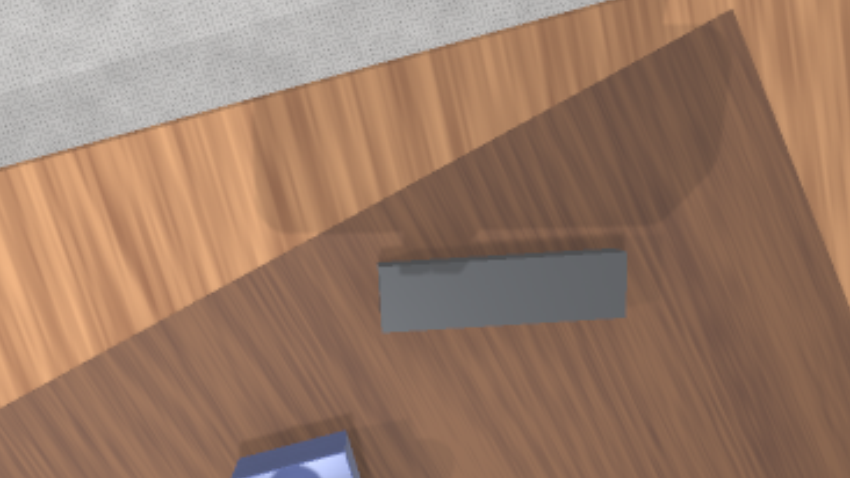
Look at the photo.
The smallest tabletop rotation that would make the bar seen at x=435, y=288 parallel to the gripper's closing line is 2°.
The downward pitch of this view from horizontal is 81°.
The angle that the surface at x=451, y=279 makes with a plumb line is 90°.
